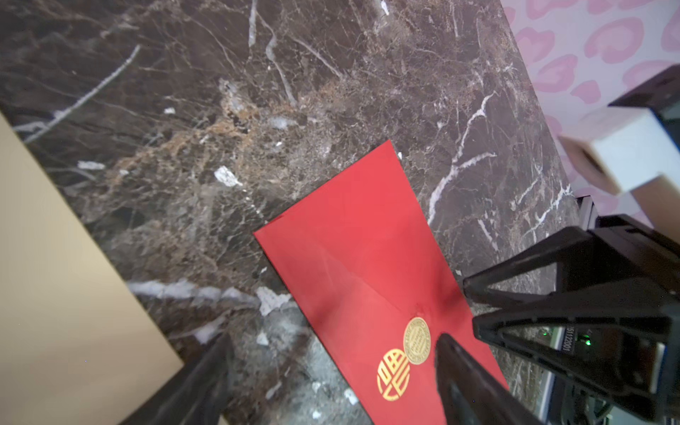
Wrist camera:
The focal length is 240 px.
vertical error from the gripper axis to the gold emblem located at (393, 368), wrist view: down 2 in
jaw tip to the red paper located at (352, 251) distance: 2 in
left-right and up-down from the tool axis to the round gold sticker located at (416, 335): right 2 in, down 2 in
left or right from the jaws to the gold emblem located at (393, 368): right
